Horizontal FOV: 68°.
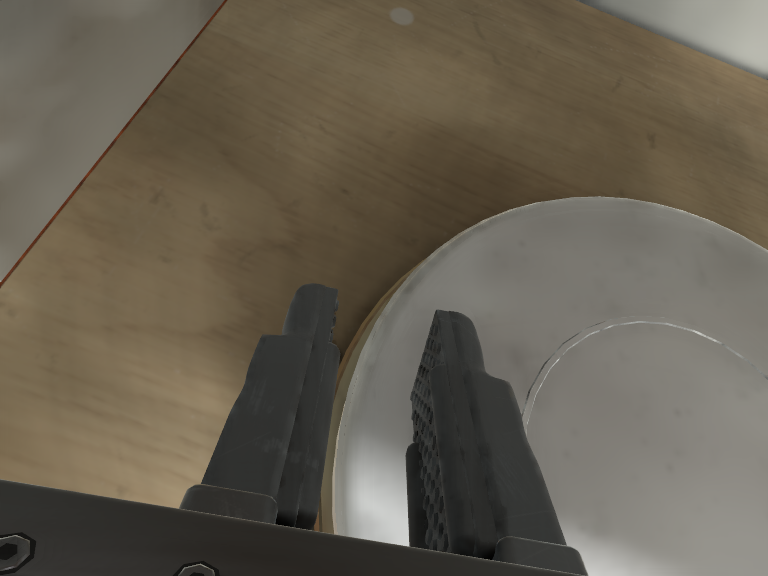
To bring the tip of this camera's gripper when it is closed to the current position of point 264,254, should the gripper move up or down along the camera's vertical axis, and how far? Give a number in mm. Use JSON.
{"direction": "up", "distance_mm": 30}

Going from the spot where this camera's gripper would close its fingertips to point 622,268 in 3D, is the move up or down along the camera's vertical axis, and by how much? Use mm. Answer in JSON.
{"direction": "up", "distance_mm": 22}

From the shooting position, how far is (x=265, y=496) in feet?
0.253

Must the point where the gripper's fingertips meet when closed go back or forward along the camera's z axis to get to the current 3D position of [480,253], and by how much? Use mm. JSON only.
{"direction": "forward", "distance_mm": 58}

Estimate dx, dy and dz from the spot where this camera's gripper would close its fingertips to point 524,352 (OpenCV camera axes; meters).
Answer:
(0.051, 0.008, 0.044)

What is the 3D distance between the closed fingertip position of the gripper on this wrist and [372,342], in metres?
0.041

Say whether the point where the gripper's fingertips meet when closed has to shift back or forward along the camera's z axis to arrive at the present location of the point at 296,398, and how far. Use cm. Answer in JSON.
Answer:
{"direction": "back", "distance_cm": 5.3}

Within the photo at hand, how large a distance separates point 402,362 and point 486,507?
10.2 cm

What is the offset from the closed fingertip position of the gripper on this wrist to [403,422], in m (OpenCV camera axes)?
(0.008, 0.028, 0.027)

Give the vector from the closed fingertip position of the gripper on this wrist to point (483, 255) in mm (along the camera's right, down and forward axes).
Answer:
(39, -27, 58)

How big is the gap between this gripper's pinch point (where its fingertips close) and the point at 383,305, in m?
0.079

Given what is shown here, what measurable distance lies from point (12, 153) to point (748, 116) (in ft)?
1.380

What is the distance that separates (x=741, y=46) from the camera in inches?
14.13

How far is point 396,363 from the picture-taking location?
0.188m

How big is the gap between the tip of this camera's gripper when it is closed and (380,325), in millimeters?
44

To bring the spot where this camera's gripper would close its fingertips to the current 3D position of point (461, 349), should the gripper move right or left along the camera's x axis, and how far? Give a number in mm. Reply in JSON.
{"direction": "right", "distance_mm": 20}

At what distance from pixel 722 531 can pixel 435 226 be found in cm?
16.5

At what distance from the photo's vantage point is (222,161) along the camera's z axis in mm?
270

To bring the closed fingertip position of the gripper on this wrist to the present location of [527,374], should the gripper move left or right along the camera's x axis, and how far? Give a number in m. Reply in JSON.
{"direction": "right", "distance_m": 0.051}

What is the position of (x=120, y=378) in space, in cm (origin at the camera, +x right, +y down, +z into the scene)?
(-10.3, 3.5, 22.1)
